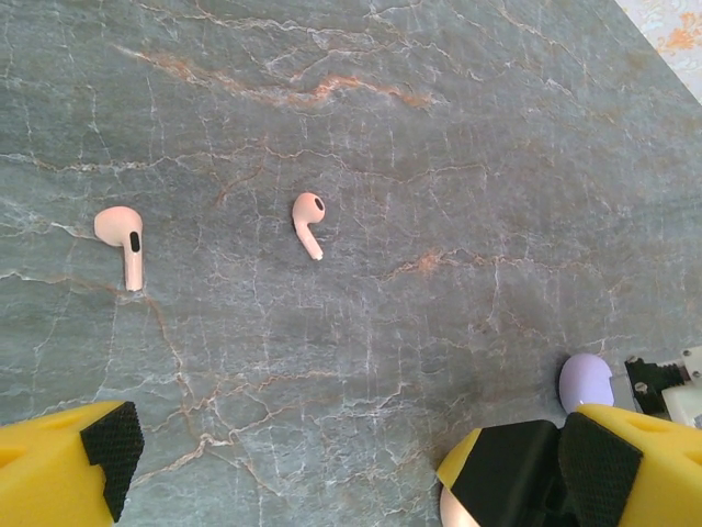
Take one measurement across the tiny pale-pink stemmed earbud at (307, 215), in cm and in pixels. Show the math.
True span ≈ 2.7 cm
Edge pixels: (306, 249), (309, 193)
Span in pixels = √((309 − 306)² + (249 − 193)²) = 56 px
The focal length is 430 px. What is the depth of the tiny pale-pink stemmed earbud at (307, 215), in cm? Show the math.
Distance from the camera = focal length × true span ÷ span in pixels = 430 × 2.7 ÷ 56 = 20.7 cm
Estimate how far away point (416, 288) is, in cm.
25.0
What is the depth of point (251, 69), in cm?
20.9
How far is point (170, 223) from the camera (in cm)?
18.2
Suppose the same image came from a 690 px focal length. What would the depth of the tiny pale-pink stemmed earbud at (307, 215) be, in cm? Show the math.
Distance from the camera = focal length × true span ÷ span in pixels = 690 × 2.7 ÷ 56 = 33.3 cm
